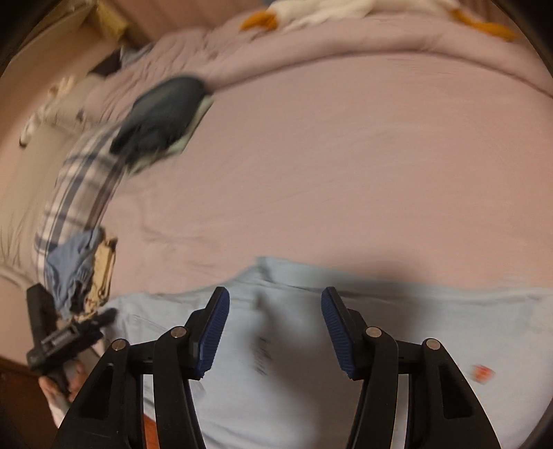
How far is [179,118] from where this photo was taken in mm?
346

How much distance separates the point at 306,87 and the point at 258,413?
1.458 feet

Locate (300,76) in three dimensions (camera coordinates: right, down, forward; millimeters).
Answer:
(50, -320, 329)

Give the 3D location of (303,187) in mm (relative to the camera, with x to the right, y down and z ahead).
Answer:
(29, -54, 217)

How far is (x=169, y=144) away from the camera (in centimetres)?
36.9

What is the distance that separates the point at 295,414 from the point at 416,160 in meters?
0.257

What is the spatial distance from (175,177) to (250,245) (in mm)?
227

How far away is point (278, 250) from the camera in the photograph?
196mm

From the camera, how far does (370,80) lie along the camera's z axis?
0.253 m

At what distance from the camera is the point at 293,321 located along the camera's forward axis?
0.513ft

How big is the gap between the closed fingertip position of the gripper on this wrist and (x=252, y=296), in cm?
5.5

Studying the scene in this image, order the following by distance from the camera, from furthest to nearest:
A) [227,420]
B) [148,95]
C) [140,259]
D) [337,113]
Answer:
1. [148,95]
2. [140,259]
3. [337,113]
4. [227,420]

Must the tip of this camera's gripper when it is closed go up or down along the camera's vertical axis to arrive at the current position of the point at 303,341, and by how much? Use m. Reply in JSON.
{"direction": "down", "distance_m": 0.040}

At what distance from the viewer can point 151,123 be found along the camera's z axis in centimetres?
31.6

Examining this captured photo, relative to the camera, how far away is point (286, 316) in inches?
6.30

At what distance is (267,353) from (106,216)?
52.9 centimetres

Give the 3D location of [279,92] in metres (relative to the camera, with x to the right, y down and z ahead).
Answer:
(0.008, -0.272, 0.326)

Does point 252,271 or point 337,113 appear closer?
point 252,271

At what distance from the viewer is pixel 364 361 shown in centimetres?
6.3

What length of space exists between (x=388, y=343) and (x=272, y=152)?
0.248 meters

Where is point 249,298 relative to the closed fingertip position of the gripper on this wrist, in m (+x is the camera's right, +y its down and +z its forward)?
(-0.023, 0.014, 0.049)

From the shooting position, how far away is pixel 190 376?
0.063 metres

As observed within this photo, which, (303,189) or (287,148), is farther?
(287,148)

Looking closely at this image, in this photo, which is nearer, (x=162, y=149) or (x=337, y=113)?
(x=337, y=113)

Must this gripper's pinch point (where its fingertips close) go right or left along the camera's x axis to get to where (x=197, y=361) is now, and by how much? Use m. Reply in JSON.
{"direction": "left", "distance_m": 0.030}

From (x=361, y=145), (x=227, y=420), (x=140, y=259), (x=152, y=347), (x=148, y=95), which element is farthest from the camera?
(x=148, y=95)

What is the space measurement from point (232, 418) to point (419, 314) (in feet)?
0.573
